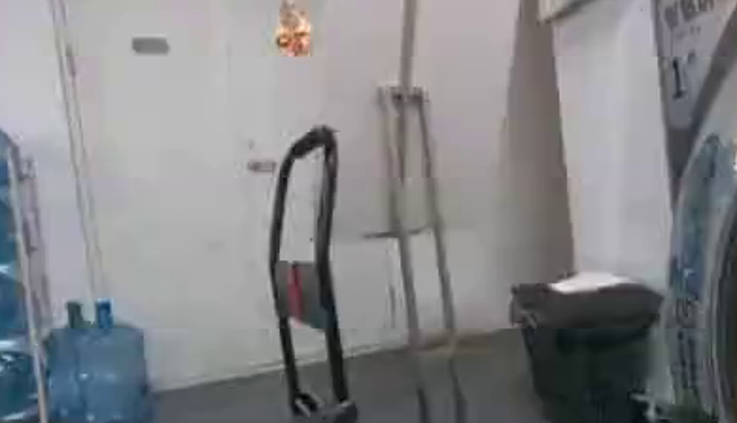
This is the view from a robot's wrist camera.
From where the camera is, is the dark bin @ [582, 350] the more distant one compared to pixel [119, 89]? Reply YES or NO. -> NO.
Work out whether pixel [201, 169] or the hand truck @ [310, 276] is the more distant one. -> Pixel [201, 169].
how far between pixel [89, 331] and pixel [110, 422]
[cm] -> Approximately 35cm.
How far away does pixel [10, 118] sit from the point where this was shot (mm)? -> Approximately 2883mm.
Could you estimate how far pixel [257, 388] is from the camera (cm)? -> Approximately 280cm.
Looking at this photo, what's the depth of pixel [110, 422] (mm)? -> Approximately 2421mm.
